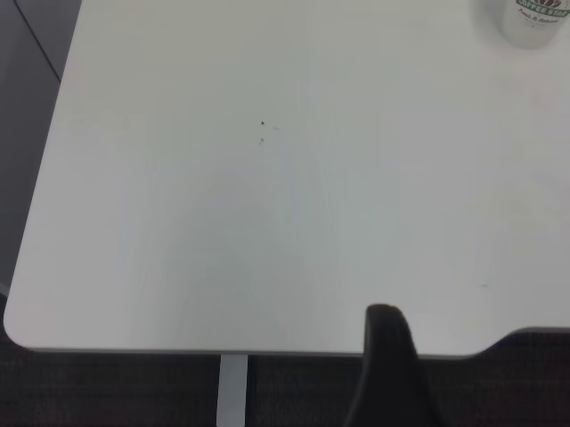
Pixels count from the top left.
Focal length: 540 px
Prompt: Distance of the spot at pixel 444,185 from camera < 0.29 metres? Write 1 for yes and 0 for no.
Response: 0

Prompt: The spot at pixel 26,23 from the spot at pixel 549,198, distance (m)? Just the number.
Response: 0.893

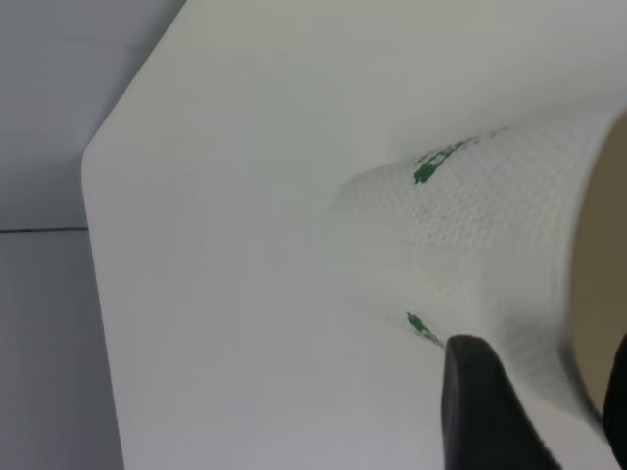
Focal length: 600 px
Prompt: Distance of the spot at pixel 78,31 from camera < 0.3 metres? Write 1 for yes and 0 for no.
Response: 0

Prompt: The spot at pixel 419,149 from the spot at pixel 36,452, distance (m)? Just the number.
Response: 0.598

